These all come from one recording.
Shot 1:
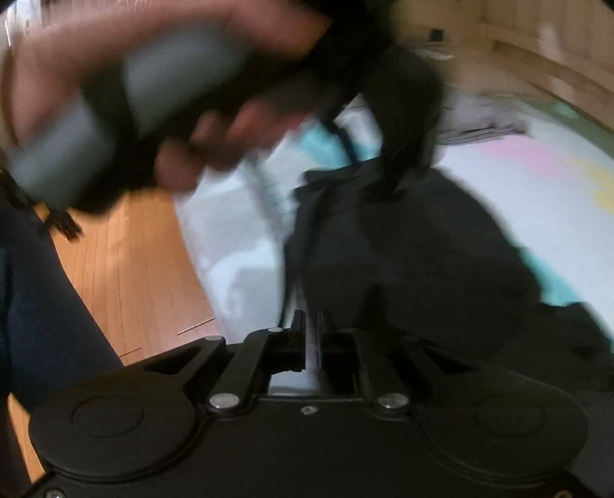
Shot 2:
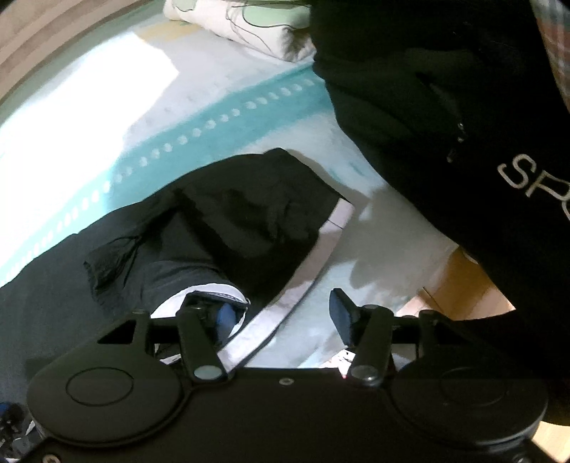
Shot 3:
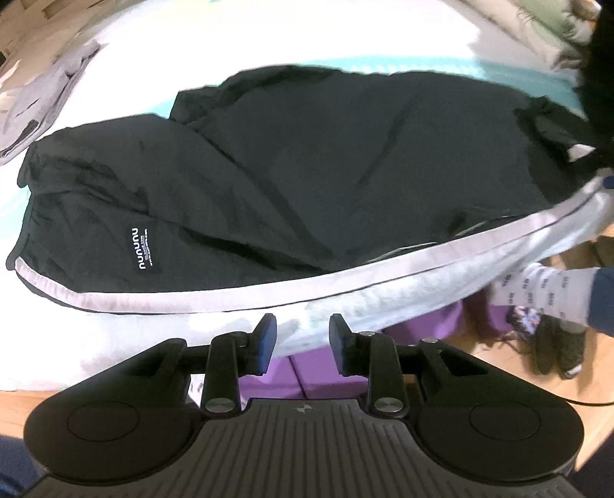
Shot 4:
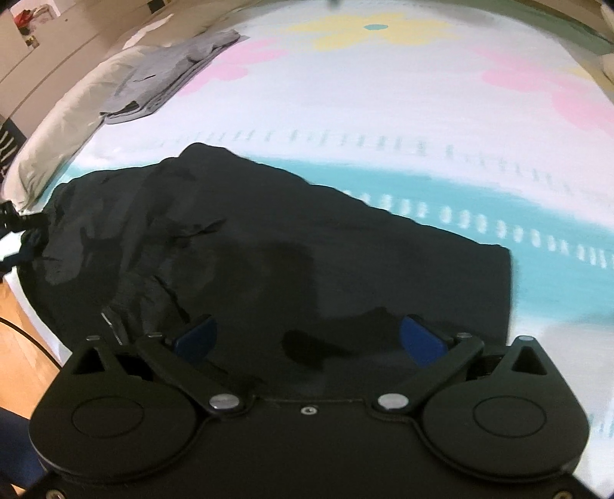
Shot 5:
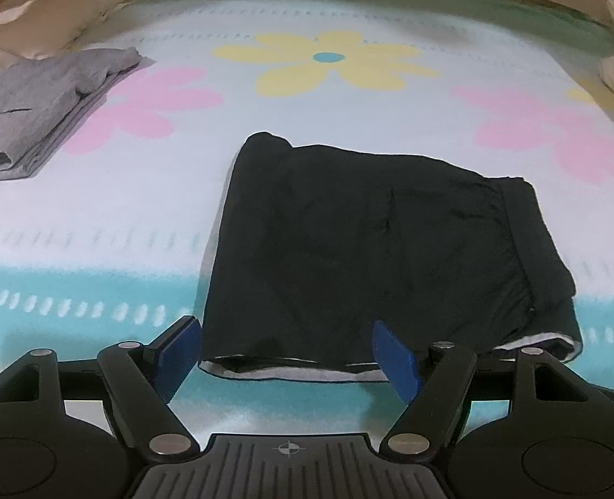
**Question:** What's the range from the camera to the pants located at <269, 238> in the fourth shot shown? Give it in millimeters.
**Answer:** The pants located at <269, 238> in the fourth shot shown is at a depth of 223 millimeters.

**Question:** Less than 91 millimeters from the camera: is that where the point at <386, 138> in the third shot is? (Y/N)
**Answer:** N

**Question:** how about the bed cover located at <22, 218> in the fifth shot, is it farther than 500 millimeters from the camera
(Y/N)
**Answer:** N

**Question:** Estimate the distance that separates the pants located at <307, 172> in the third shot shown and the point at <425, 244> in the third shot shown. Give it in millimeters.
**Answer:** The real-world distance between the pants located at <307, 172> in the third shot shown and the point at <425, 244> in the third shot shown is approximately 101 millimeters.

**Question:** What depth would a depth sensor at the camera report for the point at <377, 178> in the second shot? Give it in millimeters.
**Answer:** The point at <377, 178> in the second shot appears at a camera distance of 257 millimeters.

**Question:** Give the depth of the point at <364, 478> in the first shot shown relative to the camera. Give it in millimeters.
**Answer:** The estimated depth of the point at <364, 478> in the first shot shown from the camera is 37 millimeters.

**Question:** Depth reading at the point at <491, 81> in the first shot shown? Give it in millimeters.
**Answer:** The point at <491, 81> in the first shot shown sits 650 millimeters from the camera.

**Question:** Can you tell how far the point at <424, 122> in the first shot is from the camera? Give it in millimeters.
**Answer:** The estimated depth of the point at <424, 122> in the first shot from the camera is 113 millimeters.

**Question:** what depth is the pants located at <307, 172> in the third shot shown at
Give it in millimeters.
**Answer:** From where the picture was taken, the pants located at <307, 172> in the third shot shown is about 203 millimeters away.

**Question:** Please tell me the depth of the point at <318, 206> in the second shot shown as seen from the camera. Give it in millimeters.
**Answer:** From the lens, the point at <318, 206> in the second shot shown is about 222 millimeters away.

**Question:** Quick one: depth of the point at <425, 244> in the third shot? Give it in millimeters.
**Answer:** The photo places the point at <425, 244> in the third shot at a depth of 190 millimeters.

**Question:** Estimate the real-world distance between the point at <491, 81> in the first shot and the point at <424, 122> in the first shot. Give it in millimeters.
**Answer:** The actual distance between the point at <491, 81> in the first shot and the point at <424, 122> in the first shot is close to 904 millimeters.

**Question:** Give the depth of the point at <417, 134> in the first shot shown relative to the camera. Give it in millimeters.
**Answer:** Looking through the camera, the point at <417, 134> in the first shot shown is about 120 millimeters away.

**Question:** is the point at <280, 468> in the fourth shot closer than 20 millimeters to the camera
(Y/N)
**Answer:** N

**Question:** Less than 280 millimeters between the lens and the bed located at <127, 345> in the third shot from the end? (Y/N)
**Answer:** Y

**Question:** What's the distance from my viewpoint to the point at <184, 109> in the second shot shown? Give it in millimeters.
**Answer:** The depth of the point at <184, 109> in the second shot shown is 297 millimeters.

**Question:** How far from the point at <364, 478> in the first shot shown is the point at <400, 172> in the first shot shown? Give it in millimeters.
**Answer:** Taking depth into account, the point at <400, 172> in the first shot shown and the point at <364, 478> in the first shot shown are 145 millimeters apart.

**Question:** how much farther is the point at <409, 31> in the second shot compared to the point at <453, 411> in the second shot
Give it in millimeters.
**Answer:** Behind the point at <453, 411> in the second shot, at a greater camera distance, sits the point at <409, 31> in the second shot, by 70 millimeters.

